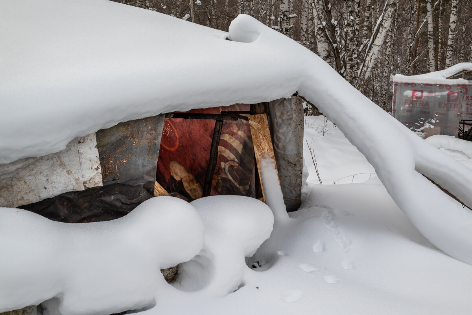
### With pixel (377, 269) as zero, what's the depth of the wooden plank at pixel (261, 144)? Give it in metres.
0.90

### What's the camera depth reading for pixel (53, 163)? Give it in metres.
3.14

### What's the straight distance from the wooden plank at pixel (261, 144) over to pixel (53, 163)? Give it in metres.
2.13

### How much further from the camera does pixel (170, 159) appear to be than pixel (32, 224)? Give it in metres.
2.74

